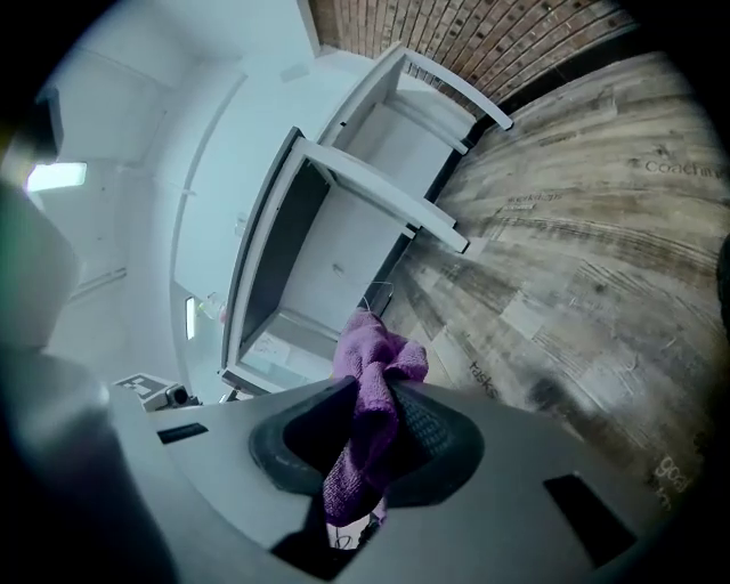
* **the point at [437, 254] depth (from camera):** 81 cm.
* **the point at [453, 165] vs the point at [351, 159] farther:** The point at [453, 165].
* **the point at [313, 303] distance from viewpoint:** 147 cm.
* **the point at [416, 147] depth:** 104 cm.
